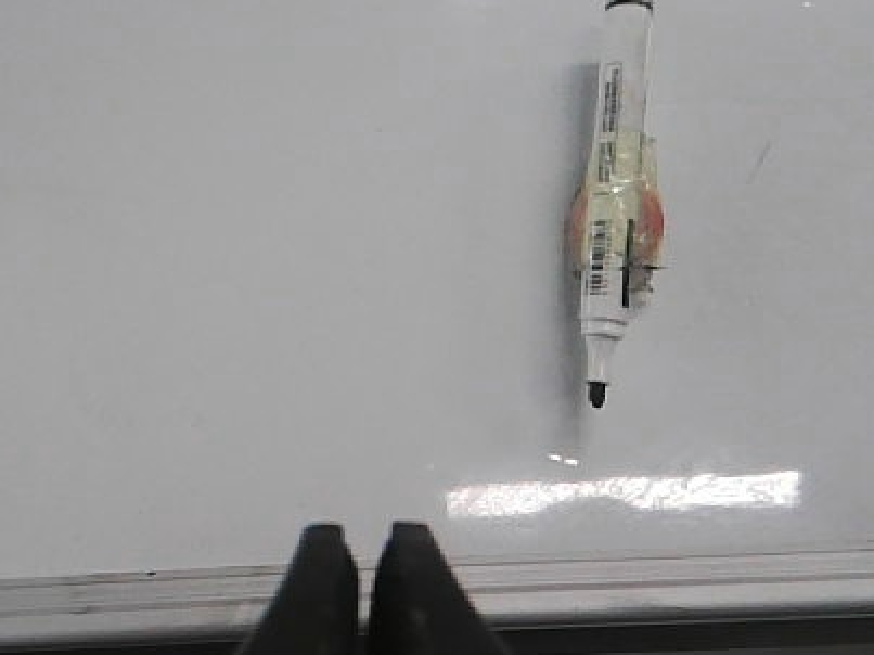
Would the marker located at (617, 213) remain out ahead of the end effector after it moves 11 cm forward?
yes
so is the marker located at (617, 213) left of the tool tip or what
no
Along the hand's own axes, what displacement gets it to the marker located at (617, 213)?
right by 8.2 cm, down by 2.1 cm, forward by 22.3 cm
